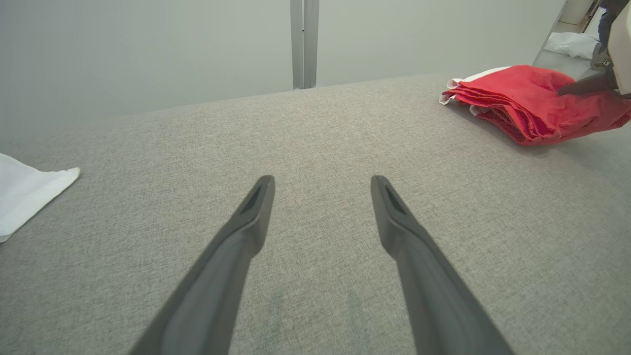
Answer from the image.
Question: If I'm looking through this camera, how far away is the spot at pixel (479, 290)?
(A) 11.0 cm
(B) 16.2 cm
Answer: (B) 16.2 cm

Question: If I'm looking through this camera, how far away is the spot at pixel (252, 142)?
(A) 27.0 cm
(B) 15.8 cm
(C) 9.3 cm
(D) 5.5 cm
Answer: (A) 27.0 cm

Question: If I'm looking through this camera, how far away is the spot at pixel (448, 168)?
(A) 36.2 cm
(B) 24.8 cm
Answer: (B) 24.8 cm

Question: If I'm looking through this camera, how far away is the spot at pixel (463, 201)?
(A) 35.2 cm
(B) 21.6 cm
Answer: (B) 21.6 cm

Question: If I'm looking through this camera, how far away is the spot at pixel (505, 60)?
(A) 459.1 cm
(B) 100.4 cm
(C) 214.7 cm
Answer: (B) 100.4 cm

